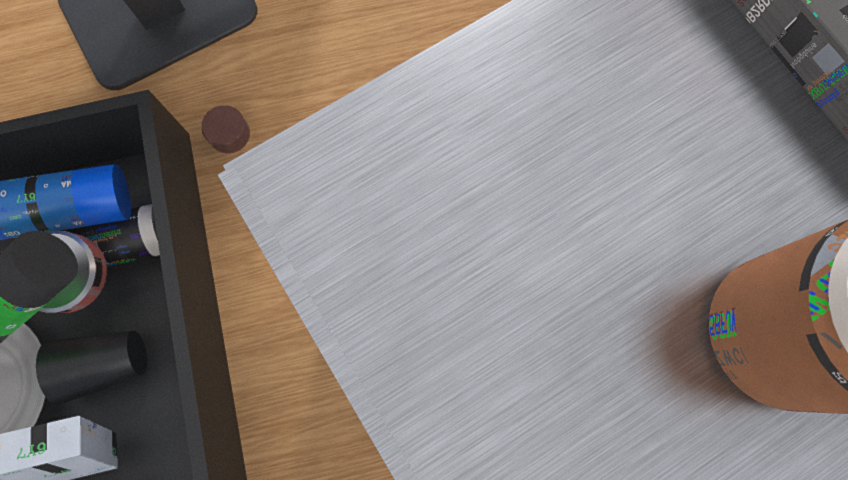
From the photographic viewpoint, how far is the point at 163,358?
73.4cm

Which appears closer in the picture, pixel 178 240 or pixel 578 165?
pixel 578 165

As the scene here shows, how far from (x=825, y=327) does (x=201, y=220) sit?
667 millimetres

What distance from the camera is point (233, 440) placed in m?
0.691

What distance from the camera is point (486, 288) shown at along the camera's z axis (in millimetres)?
345

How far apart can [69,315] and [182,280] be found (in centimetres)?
19.8

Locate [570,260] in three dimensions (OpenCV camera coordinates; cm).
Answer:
(7.8, 1.1, 34.9)

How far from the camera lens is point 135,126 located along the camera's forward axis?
0.723 m

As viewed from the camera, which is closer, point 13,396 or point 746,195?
point 746,195

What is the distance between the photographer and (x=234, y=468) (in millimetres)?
672

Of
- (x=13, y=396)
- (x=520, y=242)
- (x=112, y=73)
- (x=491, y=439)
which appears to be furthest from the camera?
(x=112, y=73)

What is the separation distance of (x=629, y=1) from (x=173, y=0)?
61.8cm

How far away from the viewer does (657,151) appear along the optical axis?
1.189ft

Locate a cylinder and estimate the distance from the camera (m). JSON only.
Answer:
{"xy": [225, 129], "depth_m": 0.769}

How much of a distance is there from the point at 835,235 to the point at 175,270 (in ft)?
1.834

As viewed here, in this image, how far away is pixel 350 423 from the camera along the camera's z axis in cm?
71.9

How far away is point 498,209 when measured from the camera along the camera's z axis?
1.166 ft

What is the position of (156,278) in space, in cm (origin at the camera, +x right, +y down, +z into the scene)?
(-31.0, 4.5, 75.5)
